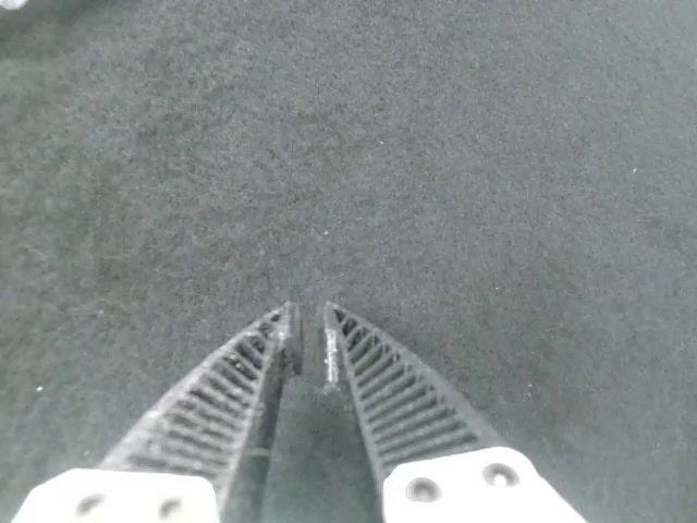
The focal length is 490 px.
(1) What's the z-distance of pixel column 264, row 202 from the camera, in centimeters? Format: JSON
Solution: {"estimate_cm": 16.5}
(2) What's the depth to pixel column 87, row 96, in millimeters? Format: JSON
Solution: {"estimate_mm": 158}
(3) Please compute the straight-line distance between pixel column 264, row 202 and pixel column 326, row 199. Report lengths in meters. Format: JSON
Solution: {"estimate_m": 0.021}
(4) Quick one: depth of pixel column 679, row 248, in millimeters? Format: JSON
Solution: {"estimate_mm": 209}
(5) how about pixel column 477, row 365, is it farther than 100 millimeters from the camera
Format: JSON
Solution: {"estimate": true}
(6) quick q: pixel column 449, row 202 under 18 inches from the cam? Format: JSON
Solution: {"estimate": true}
